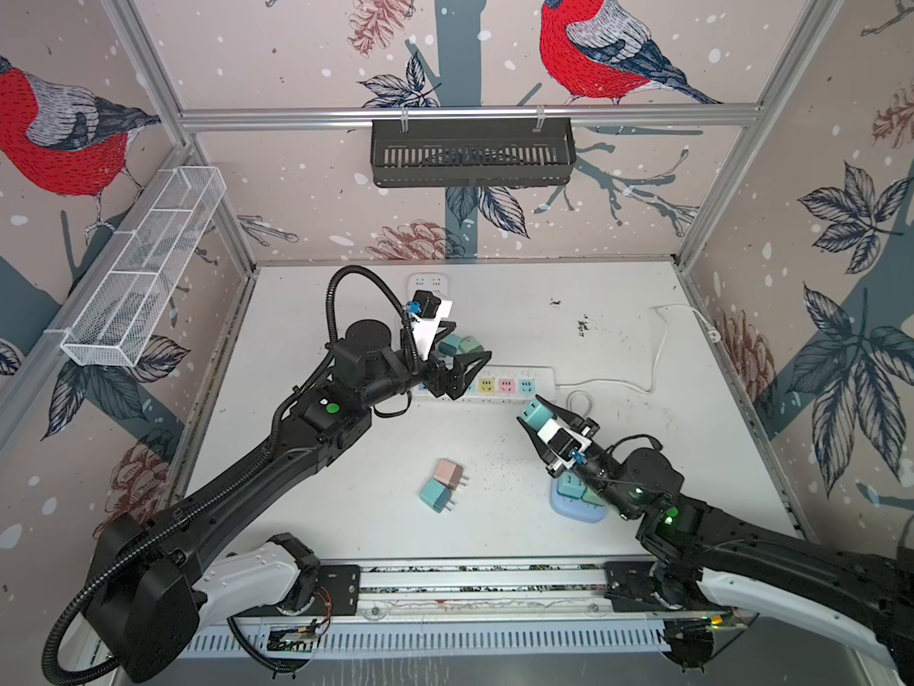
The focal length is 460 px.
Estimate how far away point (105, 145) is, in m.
0.783
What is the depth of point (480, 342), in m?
1.055
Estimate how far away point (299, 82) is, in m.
0.918
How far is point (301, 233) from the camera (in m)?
1.216
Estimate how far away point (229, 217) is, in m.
1.144
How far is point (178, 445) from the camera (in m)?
0.970
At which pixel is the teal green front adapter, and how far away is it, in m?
(440, 497), 0.822 m
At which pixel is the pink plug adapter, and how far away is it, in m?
(448, 473), 0.849 m
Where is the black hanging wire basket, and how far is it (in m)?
(406, 153), 0.958 m
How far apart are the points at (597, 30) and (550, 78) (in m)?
0.113
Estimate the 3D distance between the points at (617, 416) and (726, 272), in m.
0.481
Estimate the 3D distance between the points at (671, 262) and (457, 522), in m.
0.888
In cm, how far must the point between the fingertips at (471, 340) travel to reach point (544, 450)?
19.5
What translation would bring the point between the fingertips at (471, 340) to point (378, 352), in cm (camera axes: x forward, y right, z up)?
-16.4, -12.2, -0.1
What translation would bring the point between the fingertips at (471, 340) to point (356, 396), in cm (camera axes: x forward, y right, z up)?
-14.3, -15.4, -5.8
